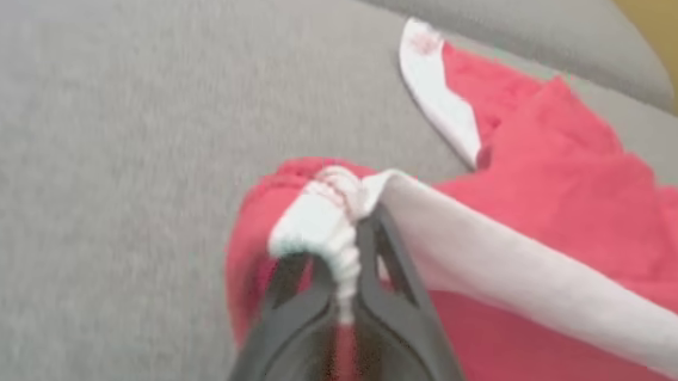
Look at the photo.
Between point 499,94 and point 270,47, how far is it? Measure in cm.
12.8

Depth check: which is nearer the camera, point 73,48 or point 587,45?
point 73,48

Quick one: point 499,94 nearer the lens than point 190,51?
No

